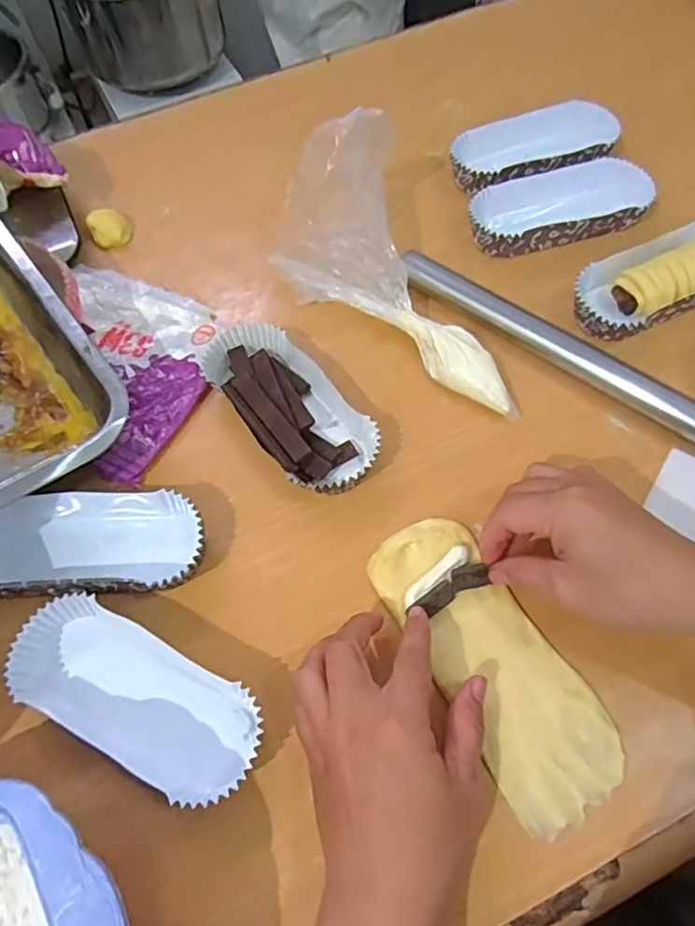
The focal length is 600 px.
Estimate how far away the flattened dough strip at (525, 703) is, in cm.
34.1
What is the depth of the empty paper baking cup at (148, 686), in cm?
33.1
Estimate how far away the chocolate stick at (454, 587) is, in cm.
35.0
